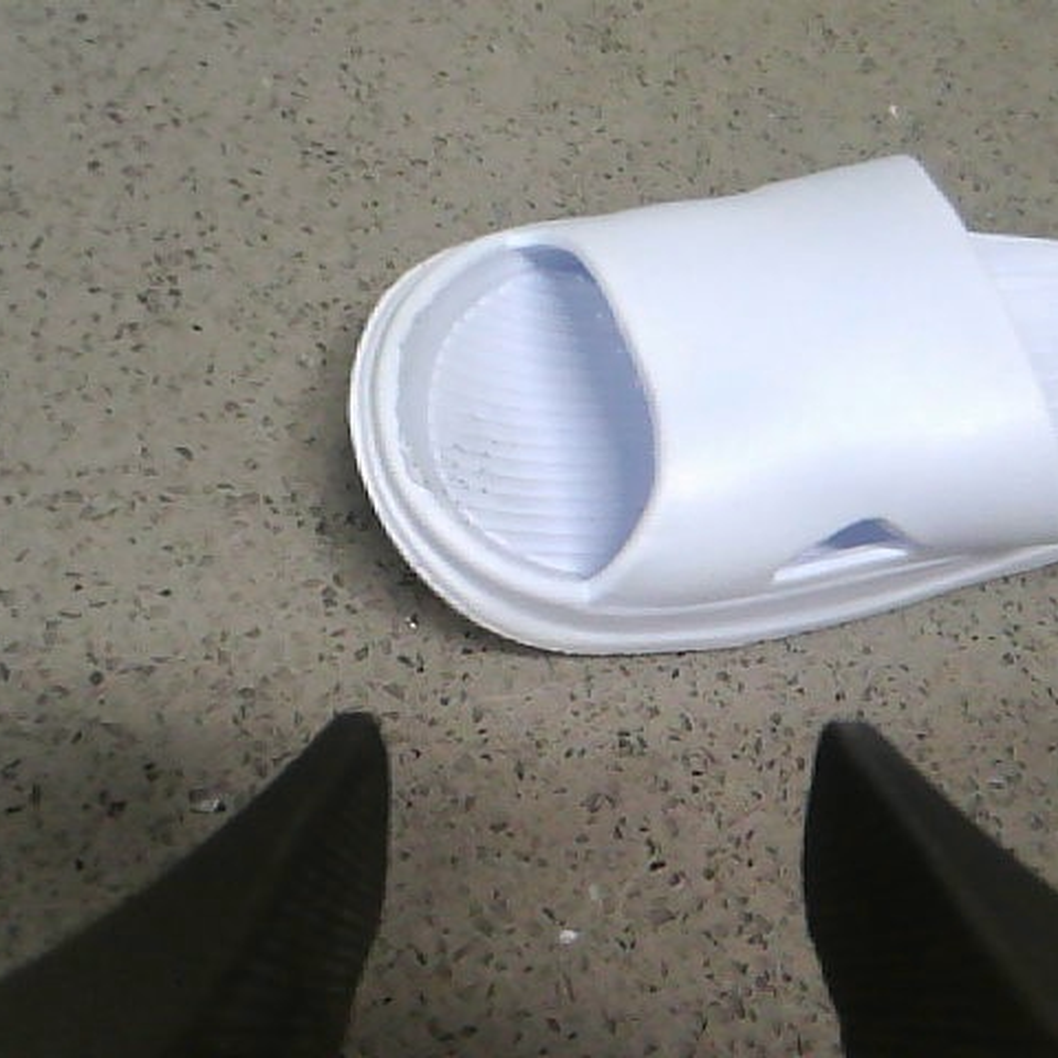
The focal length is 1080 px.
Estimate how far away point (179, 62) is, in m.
0.248
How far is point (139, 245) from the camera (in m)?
0.222
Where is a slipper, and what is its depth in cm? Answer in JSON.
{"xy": [796, 406], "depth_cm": 19.8}
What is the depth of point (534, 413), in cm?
21.2
